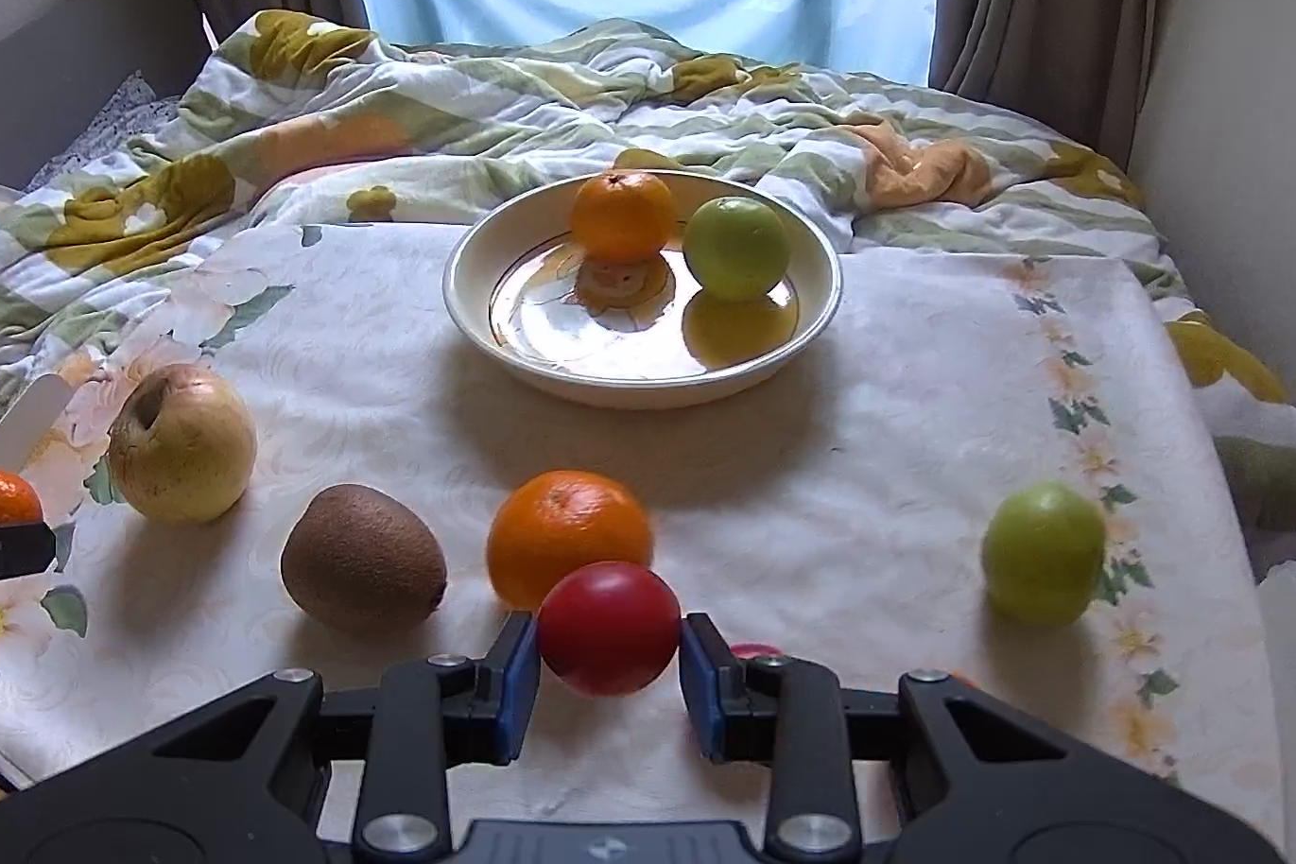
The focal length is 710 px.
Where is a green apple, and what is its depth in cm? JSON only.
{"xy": [1044, 544], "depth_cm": 20.5}
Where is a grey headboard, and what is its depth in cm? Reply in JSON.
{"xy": [156, 19], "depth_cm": 112.0}
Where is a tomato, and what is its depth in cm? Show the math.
Position in the image: (607, 625)
Edges: (565, 682), (653, 574)
Size in pixels = √((653 − 565)² + (682 − 574)²) = 139 px
True size ≈ 2.7 cm
Depth = focal length × true size / size in pixels = 710 × 2.7 / 139 = 13.8 cm
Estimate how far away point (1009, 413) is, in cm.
29.7
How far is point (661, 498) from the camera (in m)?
0.277
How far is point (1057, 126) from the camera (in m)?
1.082
